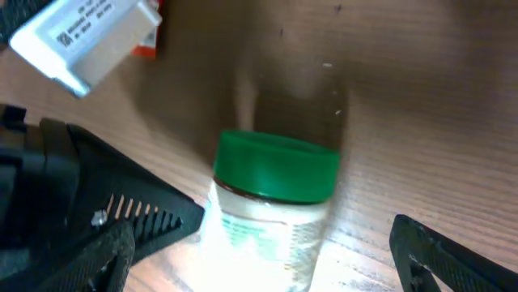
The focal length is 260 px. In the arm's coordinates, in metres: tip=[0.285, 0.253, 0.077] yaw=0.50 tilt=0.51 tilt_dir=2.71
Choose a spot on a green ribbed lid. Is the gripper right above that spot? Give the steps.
Green ribbed lid: at (279, 167)
Spot straight below the gripper: (274, 220)
Offset right in the picture ≈ 0.002 m
Offset up in the picture ≈ 0.024 m
Picture right, in the arm's axes = (cos(yaw), sin(yaw)) = (cos(0.50), sin(0.50)) = (0.878, 0.479)
Picture up, in the arm's axes = (-sin(yaw), cos(yaw)) = (-0.479, 0.878)
Move = offset right × picture right + offset up × picture up = 0.002 × (0.878, 0.479) + 0.024 × (-0.479, 0.878) = (-0.010, 0.022) m
Goal = tip + move = (0.285, 0.253) + (-0.010, 0.022) = (0.275, 0.275) m
Distance to move = √((-0.010)² + 0.022²) = 0.024 m
Lined up (within 0.02 m)? 0.024 ≥ 0.02, so no
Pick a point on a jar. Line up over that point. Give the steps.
Jar: at (272, 186)
Spot straight below the gripper: (274, 220)
Offset right in the picture ≈ -0.002 m
Offset up in the picture ≈ 0.016 m
Picture right, in the arm's axes = (cos(yaw), sin(yaw)) = (cos(0.50), sin(0.50)) = (0.878, 0.479)
Picture up, in the arm's axes = (-sin(yaw), cos(yaw)) = (-0.479, 0.878)
Move = offset right × picture right + offset up × picture up = -0.002 × (0.878, 0.479) + 0.016 × (-0.479, 0.878) = (-0.009, 0.013) m
Goal = tip + move = (0.285, 0.253) + (-0.009, 0.013) = (0.276, 0.266) m
Distance to move = √((-0.009)² + 0.013²) = 0.016 m
Lined up to begin with (within 0.02 m)? 0.016 < 0.02, so yes
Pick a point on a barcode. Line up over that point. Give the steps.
Barcode: at (63, 39)
Spot straight below the gripper: (274, 220)
Offset right in the picture ≈ -0.050 m
Offset up in the picture ≈ 0.066 m
Picture right, in the arm's axes = (cos(yaw), sin(yaw)) = (cos(0.50), sin(0.50)) = (0.878, 0.479)
Picture up, in the arm's axes = (-sin(yaw), cos(yaw)) = (-0.479, 0.878)
Move = offset right × picture right + offset up × picture up = -0.050 × (0.878, 0.479) + 0.066 × (-0.479, 0.878) = (-0.076, 0.034) m
Goal = tip + move = (0.285, 0.253) + (-0.076, 0.034) = (0.209, 0.287) m
Distance to move = √((-0.076)² + 0.034²) = 0.083 m
Lined up to begin with (within 0.02 m)? 0.083 ≥ 0.02, so no
